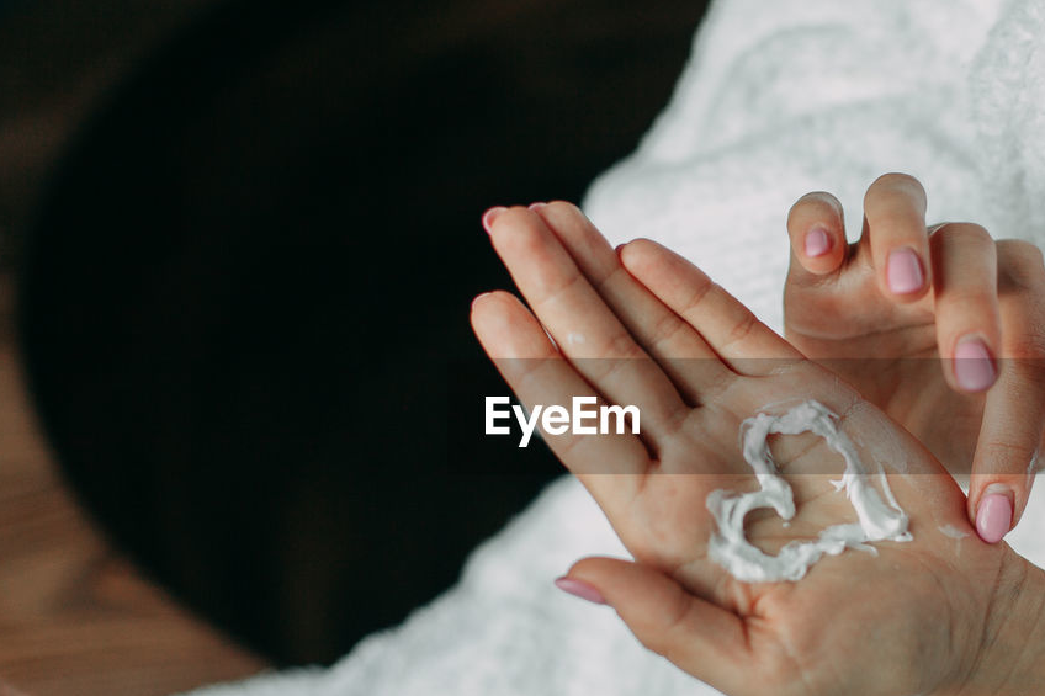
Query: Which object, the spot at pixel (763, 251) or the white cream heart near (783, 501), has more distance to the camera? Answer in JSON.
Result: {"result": "spot at pixel (763, 251)"}
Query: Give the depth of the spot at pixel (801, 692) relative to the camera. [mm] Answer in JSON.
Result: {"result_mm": 397}
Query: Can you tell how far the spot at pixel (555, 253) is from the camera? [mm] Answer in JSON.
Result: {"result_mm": 435}
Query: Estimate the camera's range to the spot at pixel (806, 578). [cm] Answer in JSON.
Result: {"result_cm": 41}
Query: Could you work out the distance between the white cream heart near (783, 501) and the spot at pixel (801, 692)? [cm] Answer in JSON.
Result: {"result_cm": 6}
